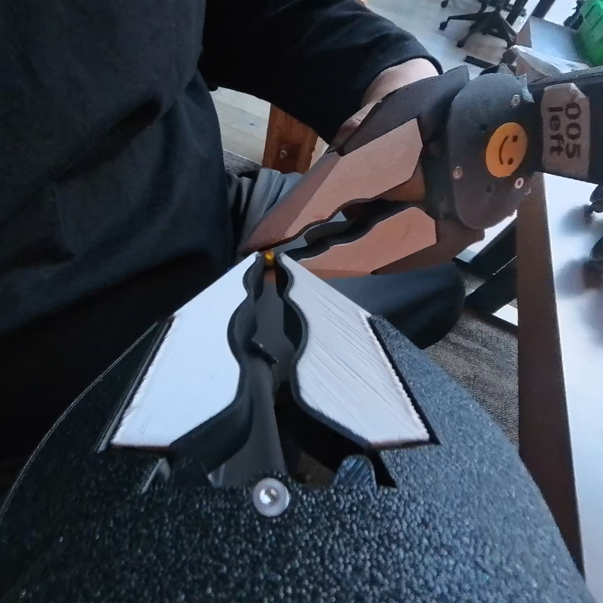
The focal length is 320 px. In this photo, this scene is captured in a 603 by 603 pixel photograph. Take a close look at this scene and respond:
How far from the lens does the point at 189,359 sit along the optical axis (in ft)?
0.26

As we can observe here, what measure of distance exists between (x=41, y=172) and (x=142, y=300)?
0.245 ft

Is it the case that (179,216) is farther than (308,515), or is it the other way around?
(179,216)

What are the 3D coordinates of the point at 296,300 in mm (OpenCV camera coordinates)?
(-2, -1, 105)

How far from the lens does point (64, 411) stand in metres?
0.15

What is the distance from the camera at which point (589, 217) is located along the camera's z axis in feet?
0.96

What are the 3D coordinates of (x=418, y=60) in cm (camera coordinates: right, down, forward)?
(7.7, -16.4, 22.2)

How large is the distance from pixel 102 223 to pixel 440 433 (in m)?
0.15

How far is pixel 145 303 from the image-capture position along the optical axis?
0.17 meters

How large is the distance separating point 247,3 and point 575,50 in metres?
0.63

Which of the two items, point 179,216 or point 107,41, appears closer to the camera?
point 107,41

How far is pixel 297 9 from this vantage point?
0.799ft

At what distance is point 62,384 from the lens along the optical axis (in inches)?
5.70

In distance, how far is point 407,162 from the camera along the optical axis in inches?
6.20

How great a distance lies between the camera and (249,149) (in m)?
1.33

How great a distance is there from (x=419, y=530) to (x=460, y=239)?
6.55 inches

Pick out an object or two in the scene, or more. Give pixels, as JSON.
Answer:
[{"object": "yellow peg", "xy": [268, 257]}]
